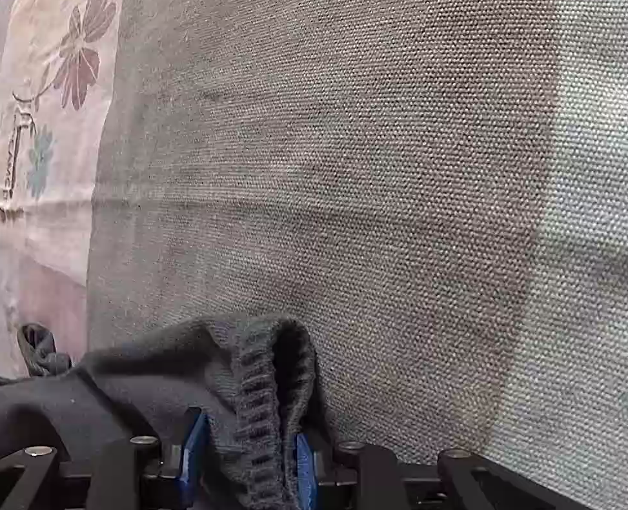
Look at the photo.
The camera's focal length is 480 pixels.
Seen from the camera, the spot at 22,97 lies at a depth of 0.42 metres.
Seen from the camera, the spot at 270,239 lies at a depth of 0.18 metres.
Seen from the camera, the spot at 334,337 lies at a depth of 0.16 metres.
